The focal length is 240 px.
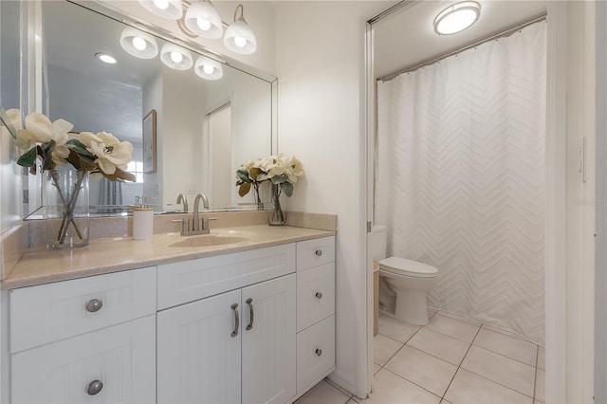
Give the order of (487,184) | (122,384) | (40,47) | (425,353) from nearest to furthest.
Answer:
(122,384) → (40,47) → (425,353) → (487,184)

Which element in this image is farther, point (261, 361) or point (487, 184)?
point (487, 184)

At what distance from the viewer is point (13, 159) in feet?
2.47

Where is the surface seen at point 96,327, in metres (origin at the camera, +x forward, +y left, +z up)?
(0.65, 0.56, -0.34)

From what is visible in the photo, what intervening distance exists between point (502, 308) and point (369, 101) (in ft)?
6.34

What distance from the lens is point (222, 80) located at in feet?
5.15

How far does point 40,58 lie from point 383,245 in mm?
2533

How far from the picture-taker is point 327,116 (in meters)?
1.43

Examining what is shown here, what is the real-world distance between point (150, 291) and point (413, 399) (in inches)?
55.1

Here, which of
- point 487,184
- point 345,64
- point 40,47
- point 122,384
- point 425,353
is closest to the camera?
point 122,384

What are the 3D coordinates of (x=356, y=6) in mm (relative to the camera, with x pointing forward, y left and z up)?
(1290, -284, 1058)

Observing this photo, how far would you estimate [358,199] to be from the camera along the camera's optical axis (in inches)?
50.8

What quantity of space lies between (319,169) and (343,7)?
917mm

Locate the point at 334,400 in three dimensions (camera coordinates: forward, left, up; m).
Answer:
(1.26, -0.16, -1.05)

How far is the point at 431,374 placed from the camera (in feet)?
4.73

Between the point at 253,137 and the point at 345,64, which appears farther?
the point at 253,137

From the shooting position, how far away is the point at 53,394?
592 mm

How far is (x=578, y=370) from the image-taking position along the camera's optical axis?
692 mm

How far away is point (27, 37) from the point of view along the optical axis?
871mm

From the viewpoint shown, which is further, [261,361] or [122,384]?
[261,361]

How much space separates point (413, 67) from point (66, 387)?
9.87 ft

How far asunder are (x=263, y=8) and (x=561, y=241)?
210cm

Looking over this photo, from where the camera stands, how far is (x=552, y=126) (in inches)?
30.7
